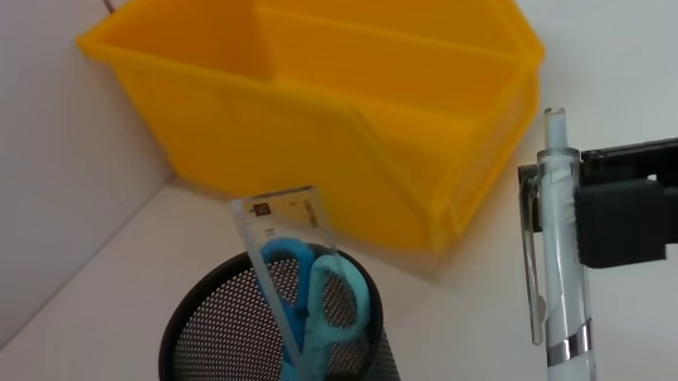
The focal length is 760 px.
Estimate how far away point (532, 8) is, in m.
0.581
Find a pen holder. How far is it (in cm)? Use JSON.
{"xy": [222, 341], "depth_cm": 31.4}
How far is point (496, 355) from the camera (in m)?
0.373
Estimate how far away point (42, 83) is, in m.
0.409
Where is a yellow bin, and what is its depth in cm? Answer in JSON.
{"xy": [361, 68], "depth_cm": 51.1}
